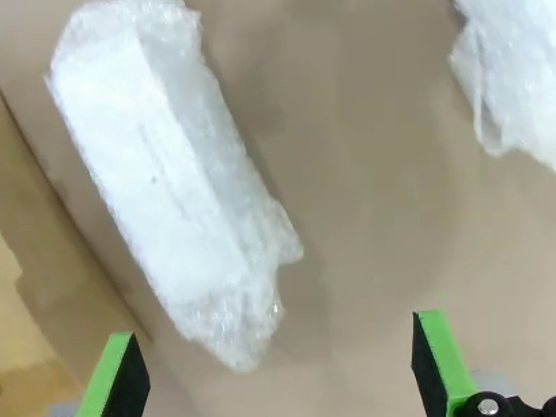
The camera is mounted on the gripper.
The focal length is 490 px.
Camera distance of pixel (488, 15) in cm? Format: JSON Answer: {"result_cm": 19.0}
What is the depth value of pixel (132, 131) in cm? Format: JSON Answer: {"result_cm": 20.4}
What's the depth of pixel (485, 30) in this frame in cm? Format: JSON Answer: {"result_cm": 19.7}
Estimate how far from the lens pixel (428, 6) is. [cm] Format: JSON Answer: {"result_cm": 24.4}
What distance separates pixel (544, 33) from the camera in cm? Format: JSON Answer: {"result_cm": 17.2}
